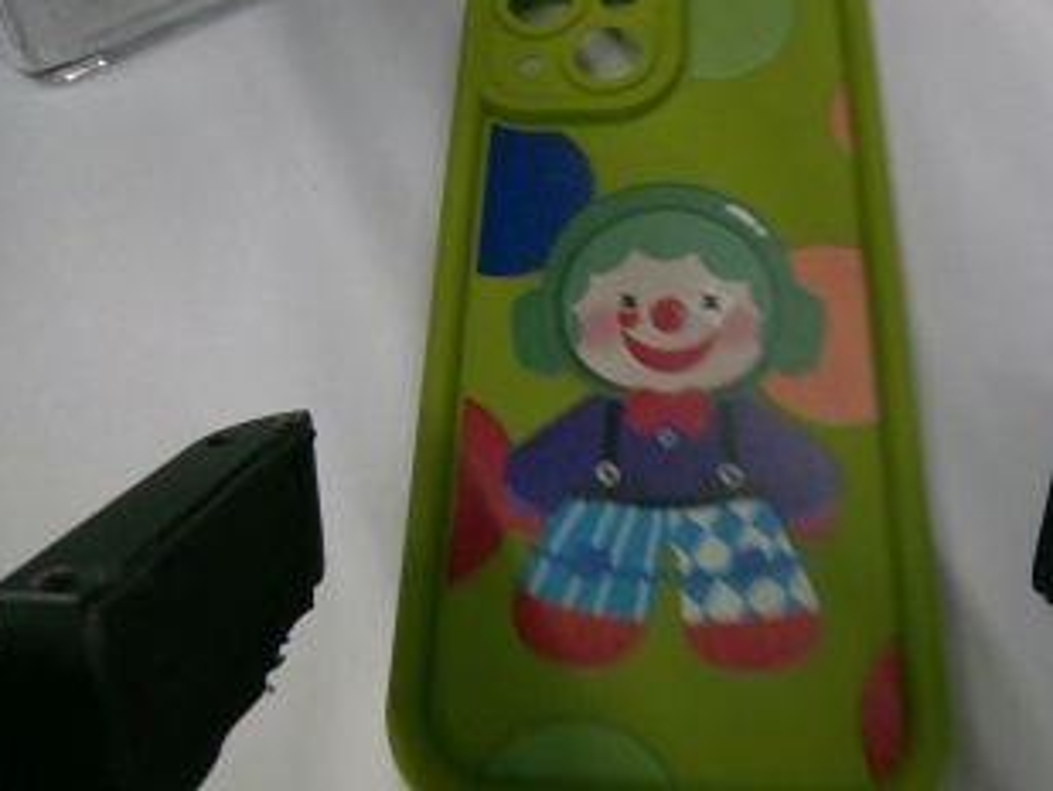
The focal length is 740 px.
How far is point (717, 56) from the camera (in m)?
0.135
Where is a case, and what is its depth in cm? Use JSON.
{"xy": [669, 625], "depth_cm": 10.3}
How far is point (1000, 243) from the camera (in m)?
0.131
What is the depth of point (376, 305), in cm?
13.4
